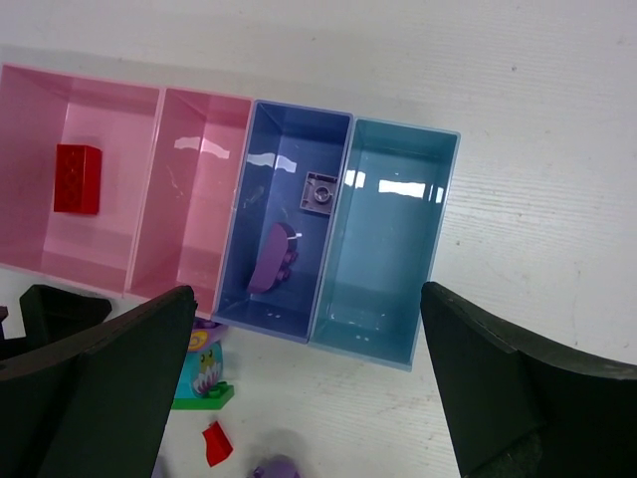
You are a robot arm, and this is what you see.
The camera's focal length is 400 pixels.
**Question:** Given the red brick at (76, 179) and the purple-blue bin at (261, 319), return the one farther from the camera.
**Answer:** the red brick

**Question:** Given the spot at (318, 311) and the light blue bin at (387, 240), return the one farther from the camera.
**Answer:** the light blue bin at (387, 240)

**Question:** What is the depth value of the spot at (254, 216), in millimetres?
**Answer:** 329 mm

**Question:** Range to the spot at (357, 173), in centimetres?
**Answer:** 34.4 cm

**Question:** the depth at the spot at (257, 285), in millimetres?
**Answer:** 327 mm

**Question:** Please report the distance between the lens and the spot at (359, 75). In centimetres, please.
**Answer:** 34.7 cm

